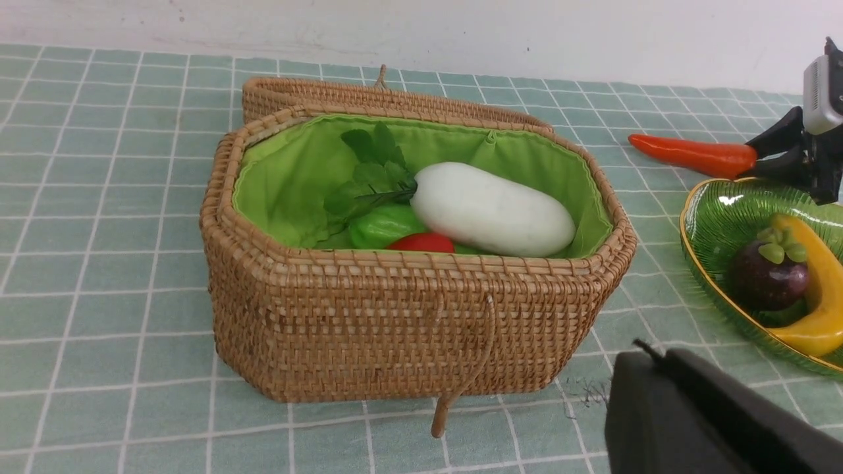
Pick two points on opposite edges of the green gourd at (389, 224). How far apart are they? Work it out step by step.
Actual size ≈ 4.9 cm
Endpoints: (350, 239), (415, 215)
Size in the image = √((415 − 350)² + (239 − 215)²) = 69 px
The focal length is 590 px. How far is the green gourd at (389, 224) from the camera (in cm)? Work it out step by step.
Distance = focal length × actual size / size in the image = 590 × 4.9 / 69 = 41.9 cm
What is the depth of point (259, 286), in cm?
31.8
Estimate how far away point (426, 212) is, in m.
0.411
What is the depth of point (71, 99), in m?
0.589
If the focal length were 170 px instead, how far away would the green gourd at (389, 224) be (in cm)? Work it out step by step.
Distance = focal length × actual size / size in the image = 170 × 4.9 / 69 = 12.1 cm
